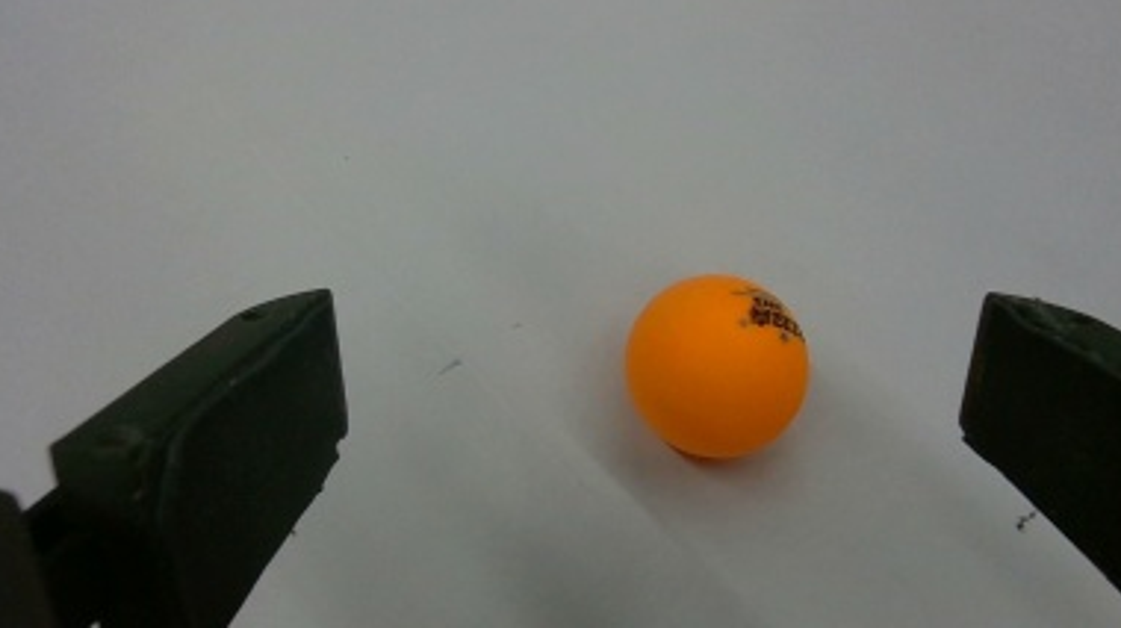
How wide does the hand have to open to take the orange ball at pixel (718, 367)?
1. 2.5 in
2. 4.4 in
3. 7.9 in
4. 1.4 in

4

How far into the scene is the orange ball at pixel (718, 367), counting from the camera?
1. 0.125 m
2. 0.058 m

1

